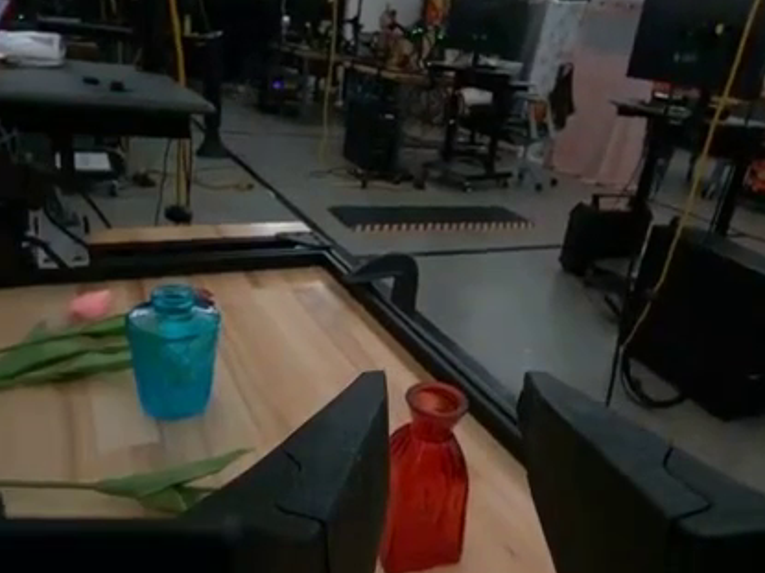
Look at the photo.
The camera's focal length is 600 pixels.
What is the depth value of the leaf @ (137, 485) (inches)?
about 15.3 in
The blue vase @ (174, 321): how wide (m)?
about 0.060 m
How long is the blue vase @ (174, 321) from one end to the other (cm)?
about 10.5 cm
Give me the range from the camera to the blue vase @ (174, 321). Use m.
about 0.441 m
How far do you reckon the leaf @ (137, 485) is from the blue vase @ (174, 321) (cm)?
about 11.7 cm
